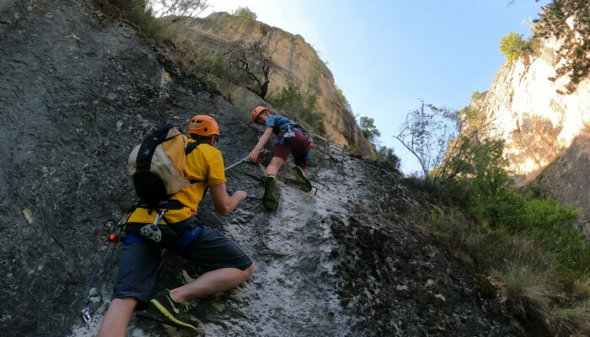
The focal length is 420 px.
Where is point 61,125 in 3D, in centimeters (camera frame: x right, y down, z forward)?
(-270, -49, 482)

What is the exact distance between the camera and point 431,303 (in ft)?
14.7

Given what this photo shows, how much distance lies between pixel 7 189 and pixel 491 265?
579 cm

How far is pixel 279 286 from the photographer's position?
4.07 meters

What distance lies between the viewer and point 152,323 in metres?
3.26

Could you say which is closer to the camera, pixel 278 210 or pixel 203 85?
pixel 278 210

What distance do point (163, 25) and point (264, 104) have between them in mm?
2472

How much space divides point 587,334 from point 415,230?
218 centimetres

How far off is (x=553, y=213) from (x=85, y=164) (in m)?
7.42

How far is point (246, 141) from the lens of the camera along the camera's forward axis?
252 inches

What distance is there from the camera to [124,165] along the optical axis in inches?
189

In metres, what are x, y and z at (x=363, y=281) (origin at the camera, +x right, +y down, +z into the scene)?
(0.72, 1.19, 4.38)

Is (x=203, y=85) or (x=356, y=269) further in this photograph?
(x=203, y=85)

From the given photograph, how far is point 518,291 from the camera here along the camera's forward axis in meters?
5.02

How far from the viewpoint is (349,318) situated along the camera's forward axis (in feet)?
13.0

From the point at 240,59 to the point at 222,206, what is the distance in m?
7.69

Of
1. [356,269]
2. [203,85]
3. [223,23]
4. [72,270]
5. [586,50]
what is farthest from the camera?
[223,23]

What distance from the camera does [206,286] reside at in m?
3.36

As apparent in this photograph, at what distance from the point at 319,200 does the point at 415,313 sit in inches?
77.0

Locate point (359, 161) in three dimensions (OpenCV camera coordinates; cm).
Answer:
(126, -14, 820)

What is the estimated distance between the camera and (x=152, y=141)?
3268mm

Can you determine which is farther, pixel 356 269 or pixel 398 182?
pixel 398 182

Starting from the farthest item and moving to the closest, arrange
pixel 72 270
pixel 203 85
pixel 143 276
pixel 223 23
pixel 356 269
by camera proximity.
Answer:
pixel 223 23, pixel 203 85, pixel 356 269, pixel 72 270, pixel 143 276
